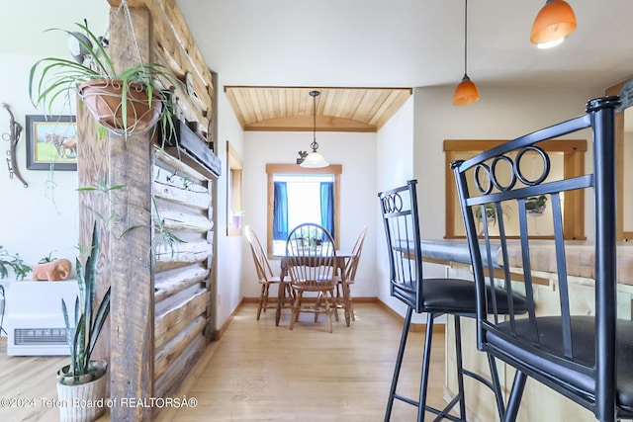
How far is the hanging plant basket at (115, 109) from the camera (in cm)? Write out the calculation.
Opposite edges: (79, 94), (162, 106)
Actual size ≈ 33.4 cm
Size in pixels = √((162 - 79)² + (106 - 94)²) = 84 px
Focal length ≈ 320 px
Depth = focal length × actual size / size in pixels = 320 × 33.4 / 84 = 127.2 cm
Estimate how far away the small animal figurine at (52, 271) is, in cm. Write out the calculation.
Opposite edges: (32, 270), (72, 269)
Actual size ≈ 30.4 cm
Size in pixels = √((72 - 32)² + (270 - 269)²) = 40 px
Depth = focal length × actual size / size in pixels = 320 × 30.4 / 40 = 243.2 cm
